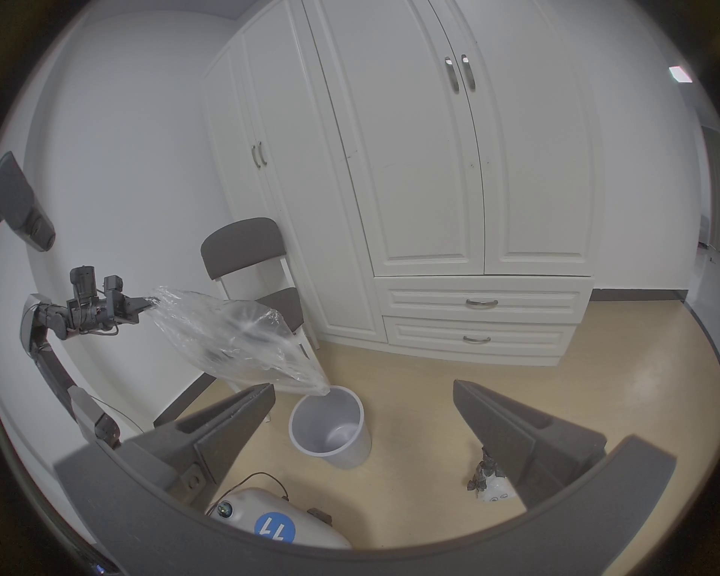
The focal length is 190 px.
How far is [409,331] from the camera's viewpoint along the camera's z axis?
2.717 feet

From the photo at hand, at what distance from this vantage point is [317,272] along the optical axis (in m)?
0.883

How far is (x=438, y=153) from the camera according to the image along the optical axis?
455 mm

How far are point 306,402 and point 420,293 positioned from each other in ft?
1.795

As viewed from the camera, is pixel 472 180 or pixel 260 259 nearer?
pixel 472 180

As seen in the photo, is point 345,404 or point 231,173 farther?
point 231,173

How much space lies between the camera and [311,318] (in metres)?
1.098

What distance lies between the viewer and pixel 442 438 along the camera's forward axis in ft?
1.764

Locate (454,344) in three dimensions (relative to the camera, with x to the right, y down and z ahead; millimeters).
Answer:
(402, 236, 759)

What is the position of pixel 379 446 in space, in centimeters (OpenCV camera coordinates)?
(7.0, 55.6, 56.8)

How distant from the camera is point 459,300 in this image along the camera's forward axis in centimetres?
64.2

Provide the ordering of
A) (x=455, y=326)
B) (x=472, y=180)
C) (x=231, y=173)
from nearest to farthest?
(x=472, y=180) < (x=455, y=326) < (x=231, y=173)

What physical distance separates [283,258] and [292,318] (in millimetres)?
367

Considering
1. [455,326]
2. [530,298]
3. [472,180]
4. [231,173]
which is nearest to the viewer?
[472,180]

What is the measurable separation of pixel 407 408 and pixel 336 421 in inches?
11.07

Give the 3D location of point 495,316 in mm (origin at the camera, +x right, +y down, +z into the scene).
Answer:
(484, 98, 605)

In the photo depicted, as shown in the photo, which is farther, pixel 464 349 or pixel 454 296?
pixel 464 349

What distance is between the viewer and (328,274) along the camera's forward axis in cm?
86.2

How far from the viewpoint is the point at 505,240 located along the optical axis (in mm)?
489

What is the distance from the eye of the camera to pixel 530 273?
491 mm

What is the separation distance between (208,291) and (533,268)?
5.126 ft

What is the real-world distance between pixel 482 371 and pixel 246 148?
57.00 inches

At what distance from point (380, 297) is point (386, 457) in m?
0.599
